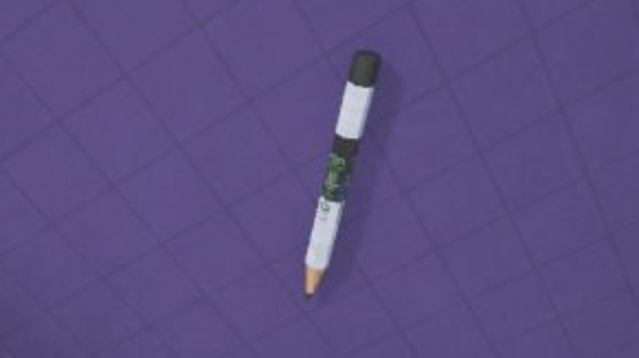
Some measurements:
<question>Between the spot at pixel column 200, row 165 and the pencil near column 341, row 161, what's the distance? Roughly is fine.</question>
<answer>Straight line: 5 cm.</answer>
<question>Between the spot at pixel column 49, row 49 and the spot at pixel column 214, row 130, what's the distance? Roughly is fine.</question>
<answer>Straight line: 5 cm.</answer>
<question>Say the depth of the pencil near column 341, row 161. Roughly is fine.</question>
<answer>Around 19 cm.</answer>
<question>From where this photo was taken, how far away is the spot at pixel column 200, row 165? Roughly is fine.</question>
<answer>20 cm or so.</answer>
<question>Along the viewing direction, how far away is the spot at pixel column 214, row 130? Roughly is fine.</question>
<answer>That's 19 cm.</answer>
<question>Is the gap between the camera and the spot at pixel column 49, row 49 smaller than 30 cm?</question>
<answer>Yes</answer>
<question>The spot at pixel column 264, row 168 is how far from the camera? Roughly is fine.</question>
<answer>Close to 20 cm.</answer>
